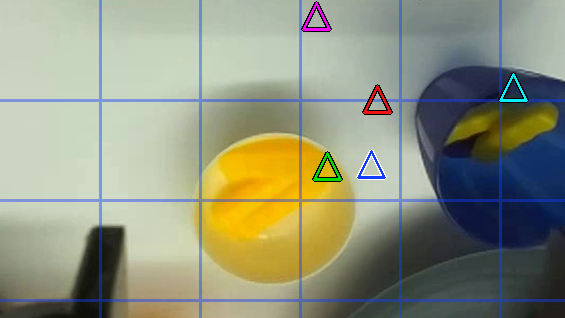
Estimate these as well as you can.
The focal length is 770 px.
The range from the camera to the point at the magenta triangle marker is 0.391 m.
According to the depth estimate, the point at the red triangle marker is 0.411 m from the camera.
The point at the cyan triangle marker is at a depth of 0.357 m.
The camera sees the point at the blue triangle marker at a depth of 0.424 m.
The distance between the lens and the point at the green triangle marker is 0.385 m.
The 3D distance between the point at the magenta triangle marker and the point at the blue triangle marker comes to 0.086 m.
